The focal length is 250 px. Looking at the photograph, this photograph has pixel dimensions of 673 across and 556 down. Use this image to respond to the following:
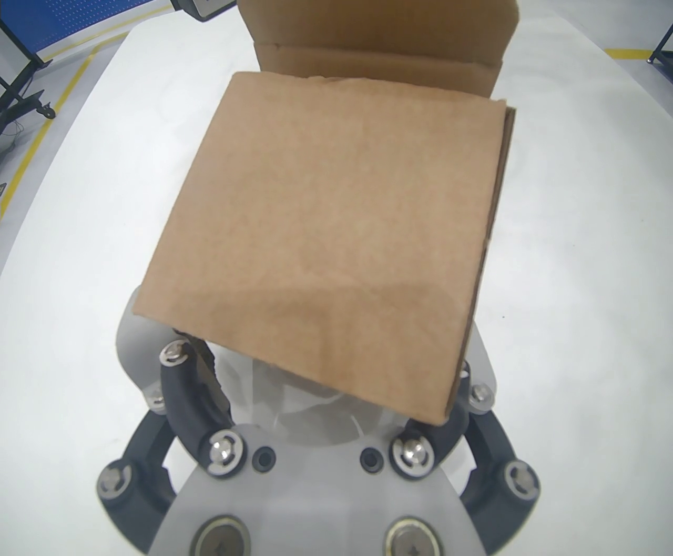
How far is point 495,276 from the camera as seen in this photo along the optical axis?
0.464ft

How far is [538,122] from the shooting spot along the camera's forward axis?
19.0cm

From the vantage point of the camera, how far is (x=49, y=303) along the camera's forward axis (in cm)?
16.4

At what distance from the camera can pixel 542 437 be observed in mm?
107

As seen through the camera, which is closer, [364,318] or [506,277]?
[364,318]

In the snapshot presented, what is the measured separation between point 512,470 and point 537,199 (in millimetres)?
171

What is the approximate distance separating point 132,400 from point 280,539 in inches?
5.10

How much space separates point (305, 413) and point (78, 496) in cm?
12.7

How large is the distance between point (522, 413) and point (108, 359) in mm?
224

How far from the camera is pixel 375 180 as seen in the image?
0.068 meters

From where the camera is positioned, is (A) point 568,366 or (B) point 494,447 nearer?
(B) point 494,447

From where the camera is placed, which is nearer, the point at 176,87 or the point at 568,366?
the point at 568,366

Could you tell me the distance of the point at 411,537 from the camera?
45 millimetres

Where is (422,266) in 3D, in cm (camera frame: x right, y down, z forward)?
(2.5, -0.4, 6.1)

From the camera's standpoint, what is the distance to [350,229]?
6.6 centimetres

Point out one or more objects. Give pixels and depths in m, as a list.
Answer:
- carton (336,236): 0.066 m

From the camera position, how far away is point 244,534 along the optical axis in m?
0.046

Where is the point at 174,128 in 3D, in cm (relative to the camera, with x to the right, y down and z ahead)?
(-13.8, -14.4, 22.7)
